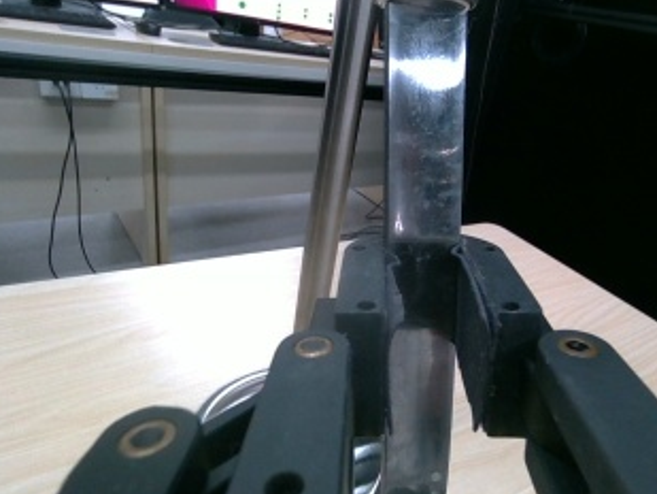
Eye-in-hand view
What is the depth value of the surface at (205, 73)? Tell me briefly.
In camera coordinates, the surface at (205, 73) has a depth of 1036 mm.
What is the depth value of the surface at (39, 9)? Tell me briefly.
In camera coordinates, the surface at (39, 9) has a depth of 1369 mm.
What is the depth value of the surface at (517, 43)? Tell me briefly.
In camera coordinates, the surface at (517, 43) has a depth of 1437 mm.
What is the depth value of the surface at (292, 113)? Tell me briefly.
In camera coordinates, the surface at (292, 113) has a depth of 1589 mm.
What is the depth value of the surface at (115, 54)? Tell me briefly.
In camera coordinates, the surface at (115, 54) has a depth of 1023 mm.
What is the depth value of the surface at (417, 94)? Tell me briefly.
In camera coordinates, the surface at (417, 94) has a depth of 89 mm.
